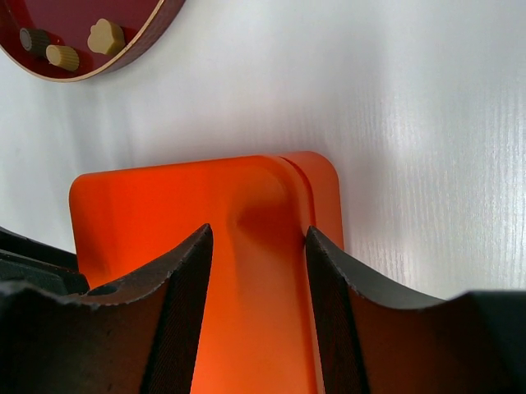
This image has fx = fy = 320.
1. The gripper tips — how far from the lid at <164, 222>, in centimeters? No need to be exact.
6 centimeters
